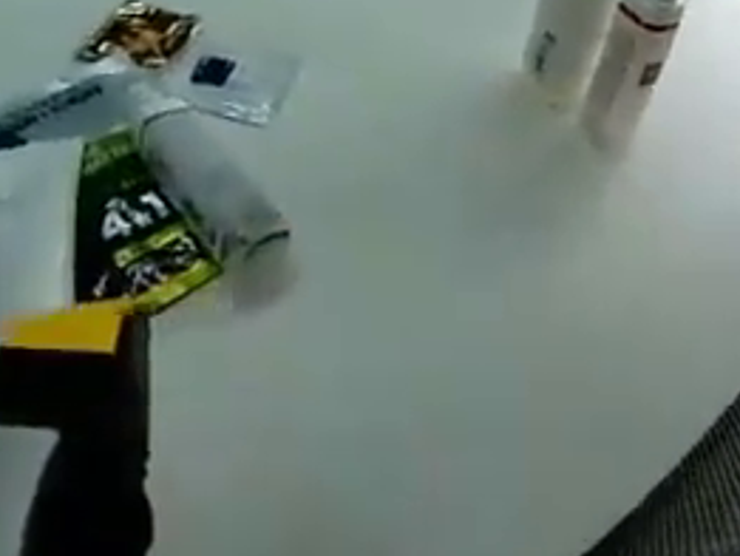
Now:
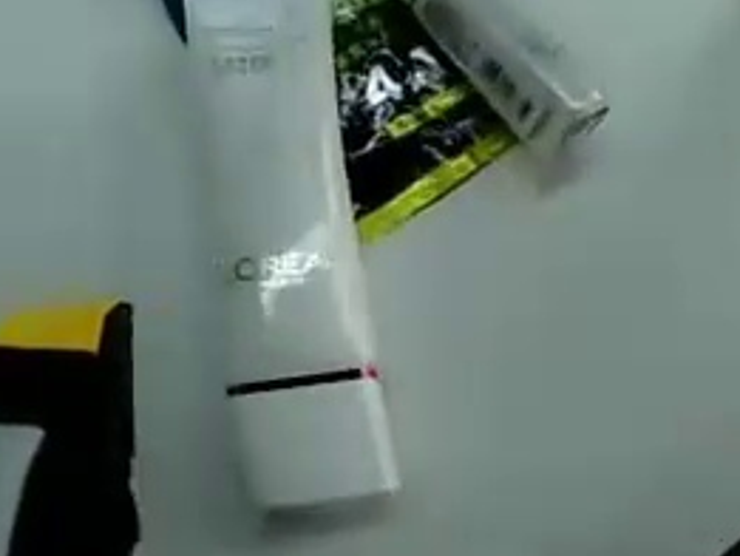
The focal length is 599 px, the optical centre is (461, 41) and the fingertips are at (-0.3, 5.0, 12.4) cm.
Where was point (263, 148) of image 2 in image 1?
[5, 281]
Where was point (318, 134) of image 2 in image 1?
[53, 269]
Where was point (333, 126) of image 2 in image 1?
[67, 261]
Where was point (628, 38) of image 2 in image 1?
[344, 169]
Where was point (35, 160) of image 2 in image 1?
out of view
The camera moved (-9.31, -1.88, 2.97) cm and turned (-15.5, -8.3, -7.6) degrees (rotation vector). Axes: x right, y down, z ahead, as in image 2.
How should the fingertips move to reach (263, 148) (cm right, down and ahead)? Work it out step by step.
Match in image 1: (5, 281)
Lens distortion: too large to triangulate
Depth by eye ≈ 18.3 cm
Right of the camera ≈ -6.4 cm
Down from the camera ≈ 3.4 cm
Offset = (right, down, depth) − fingertips = (-6.4, 3.4, 18.3) − (-0.3, 5.0, 12.4) = (-6.1, -1.6, 5.9) cm
Between the fingers? no
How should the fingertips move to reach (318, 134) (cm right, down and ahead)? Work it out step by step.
Match in image 1: (53, 269)
Lens distortion: too large to triangulate
Depth by eye ≈ 19.1 cm
Right of the camera = (x − centre x) × depth ÷ focal length = (318 − 461) × 19.1 ÷ 599 = -4.6 cm
Down from the camera = (y − centre y) × depth ÷ focal length = (134 − 41) × 19.1 ÷ 599 = 3.0 cm
Offset = (right, down, depth) − fingertips = (-4.6, 3.0, 19.1) − (-0.3, 5.0, 12.4) = (-4.3, -2.0, 6.7) cm
Between the fingers? no
